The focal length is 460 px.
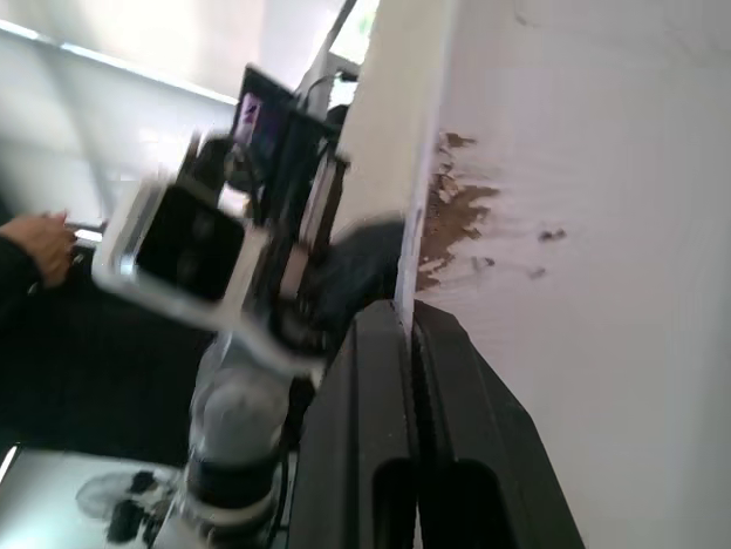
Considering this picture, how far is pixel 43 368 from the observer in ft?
2.92

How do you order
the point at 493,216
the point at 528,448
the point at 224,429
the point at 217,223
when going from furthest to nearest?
the point at 224,429
the point at 217,223
the point at 493,216
the point at 528,448

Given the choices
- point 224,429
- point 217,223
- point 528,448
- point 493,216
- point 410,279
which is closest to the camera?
point 528,448

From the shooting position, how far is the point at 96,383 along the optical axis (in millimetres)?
911

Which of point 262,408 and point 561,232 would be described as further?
point 262,408

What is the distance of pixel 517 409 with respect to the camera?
0.217ft

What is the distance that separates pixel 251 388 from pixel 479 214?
0.19 metres

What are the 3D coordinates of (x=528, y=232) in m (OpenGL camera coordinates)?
(0.046, 0.012, -0.130)

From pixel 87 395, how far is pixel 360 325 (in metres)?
1.03

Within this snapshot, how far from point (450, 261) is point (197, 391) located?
210mm

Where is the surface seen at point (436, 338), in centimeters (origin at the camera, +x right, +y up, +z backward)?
(1.2, -1.0, -7.6)

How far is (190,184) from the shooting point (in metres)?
0.17

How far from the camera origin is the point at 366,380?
0.220ft

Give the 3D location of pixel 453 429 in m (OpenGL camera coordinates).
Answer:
(0.012, -0.021, -0.062)

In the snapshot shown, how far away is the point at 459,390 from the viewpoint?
6.7cm

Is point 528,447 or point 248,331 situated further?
point 248,331

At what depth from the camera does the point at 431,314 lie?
8.2 centimetres

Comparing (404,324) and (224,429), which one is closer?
(404,324)

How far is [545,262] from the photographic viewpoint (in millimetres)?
131

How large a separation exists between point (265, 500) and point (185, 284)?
0.19 meters

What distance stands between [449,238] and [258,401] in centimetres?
19.1

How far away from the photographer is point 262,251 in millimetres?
193

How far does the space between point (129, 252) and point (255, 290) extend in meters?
0.05
